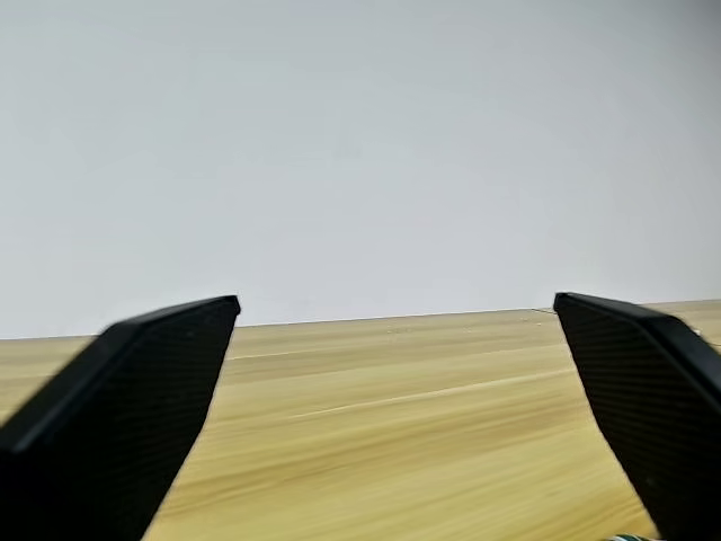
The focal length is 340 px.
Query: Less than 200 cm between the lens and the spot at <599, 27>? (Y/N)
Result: Y
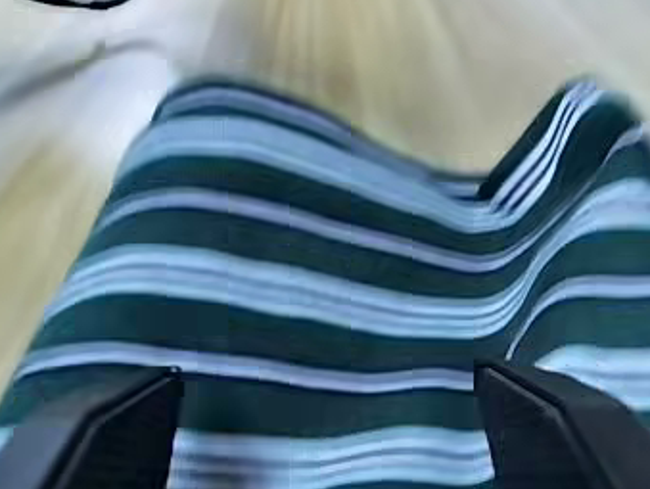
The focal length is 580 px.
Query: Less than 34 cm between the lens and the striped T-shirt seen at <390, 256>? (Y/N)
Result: Y
